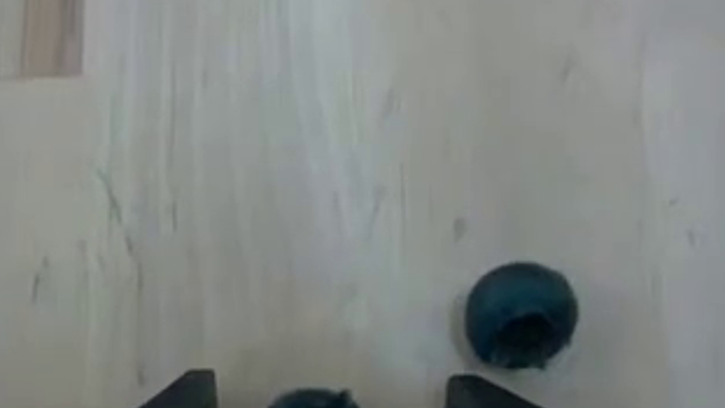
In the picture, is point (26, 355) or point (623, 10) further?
point (623, 10)

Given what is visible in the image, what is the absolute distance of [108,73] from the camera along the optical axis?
0.120 metres

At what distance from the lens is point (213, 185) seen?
0.382ft

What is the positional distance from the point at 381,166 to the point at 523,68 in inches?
1.12

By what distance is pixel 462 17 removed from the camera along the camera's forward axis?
129mm

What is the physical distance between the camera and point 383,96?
0.405ft

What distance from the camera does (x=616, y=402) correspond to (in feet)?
0.373

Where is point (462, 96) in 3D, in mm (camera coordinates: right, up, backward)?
(15, 17, -125)

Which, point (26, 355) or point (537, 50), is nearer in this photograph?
point (26, 355)

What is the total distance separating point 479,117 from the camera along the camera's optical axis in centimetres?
12.4

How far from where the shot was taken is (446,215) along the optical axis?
119 mm

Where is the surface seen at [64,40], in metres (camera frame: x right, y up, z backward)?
(-0.049, 0.027, -0.121)

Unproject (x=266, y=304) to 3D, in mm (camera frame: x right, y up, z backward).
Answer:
(-15, -15, -112)

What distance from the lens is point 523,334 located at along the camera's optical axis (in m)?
0.106

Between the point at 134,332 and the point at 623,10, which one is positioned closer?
the point at 134,332

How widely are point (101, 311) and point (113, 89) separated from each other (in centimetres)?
3.6

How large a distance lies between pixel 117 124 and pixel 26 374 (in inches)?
1.62

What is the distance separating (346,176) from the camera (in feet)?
0.391

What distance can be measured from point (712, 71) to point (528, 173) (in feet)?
0.115

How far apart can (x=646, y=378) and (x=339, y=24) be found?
0.072m
